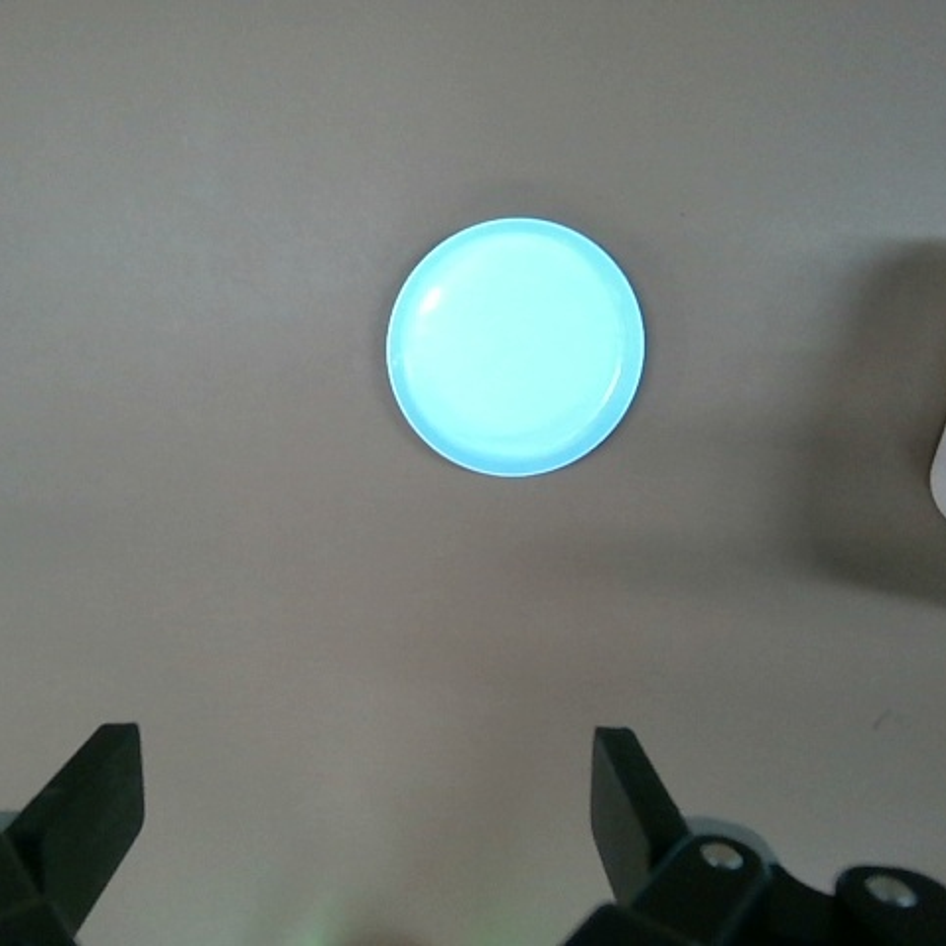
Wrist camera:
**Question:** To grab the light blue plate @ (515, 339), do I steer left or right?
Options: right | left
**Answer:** right

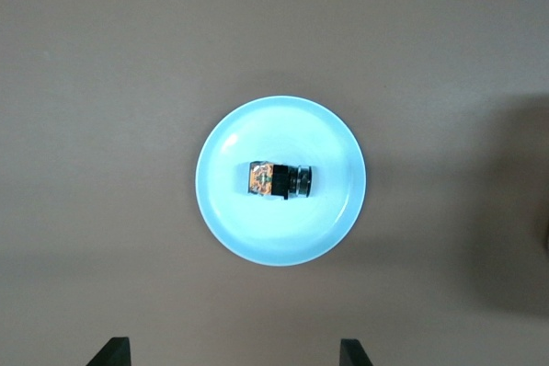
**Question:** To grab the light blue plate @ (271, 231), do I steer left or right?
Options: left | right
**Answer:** right

